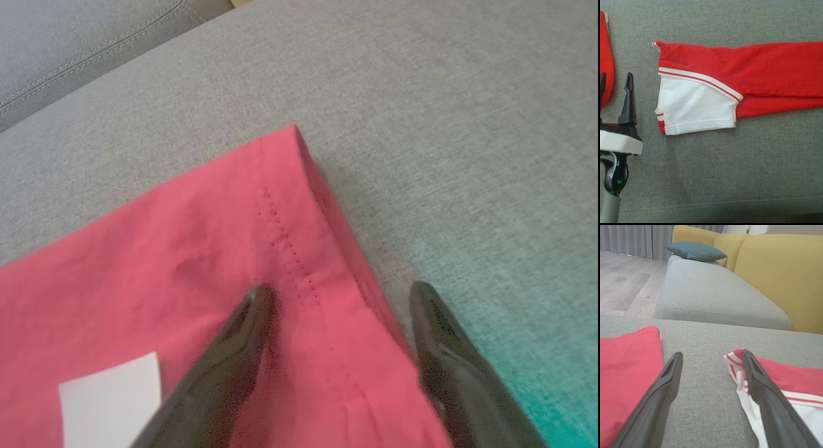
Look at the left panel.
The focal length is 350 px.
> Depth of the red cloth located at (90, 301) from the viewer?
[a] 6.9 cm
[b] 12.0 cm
b
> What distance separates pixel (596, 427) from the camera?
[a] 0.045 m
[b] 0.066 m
b
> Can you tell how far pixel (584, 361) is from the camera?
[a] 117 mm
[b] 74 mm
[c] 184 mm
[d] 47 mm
b
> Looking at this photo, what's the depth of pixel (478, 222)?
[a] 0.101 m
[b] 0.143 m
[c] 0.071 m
a
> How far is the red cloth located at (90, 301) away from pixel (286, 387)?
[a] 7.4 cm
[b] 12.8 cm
a
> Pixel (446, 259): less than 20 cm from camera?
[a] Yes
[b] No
a
